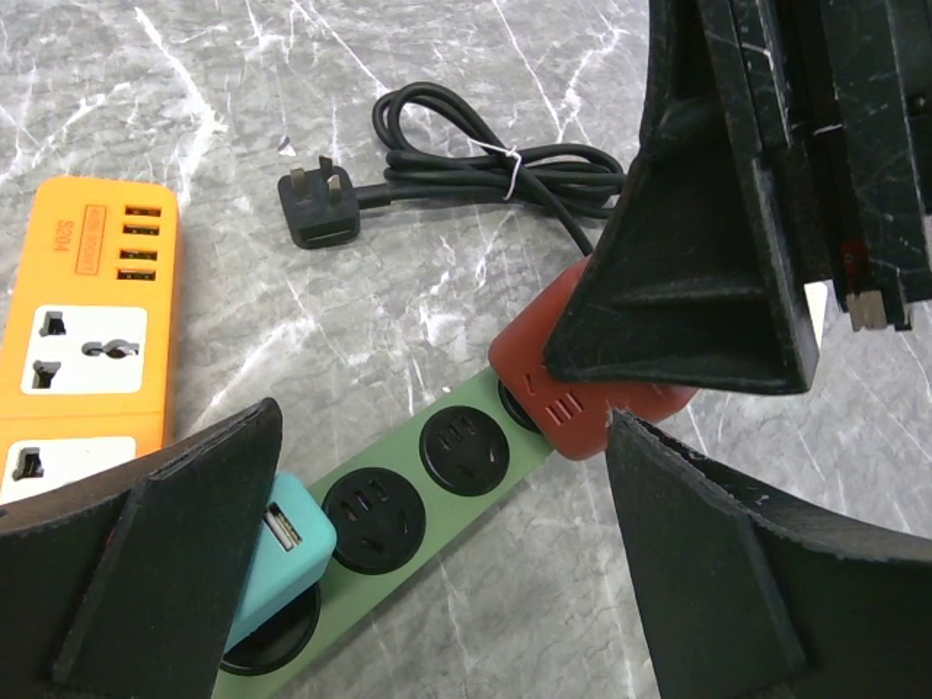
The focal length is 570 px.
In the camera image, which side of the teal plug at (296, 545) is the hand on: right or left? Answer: Right
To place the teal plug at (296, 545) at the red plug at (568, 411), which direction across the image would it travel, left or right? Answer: Right
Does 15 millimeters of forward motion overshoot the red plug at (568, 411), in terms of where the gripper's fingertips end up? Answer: No
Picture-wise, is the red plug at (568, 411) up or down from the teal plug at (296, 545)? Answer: Up
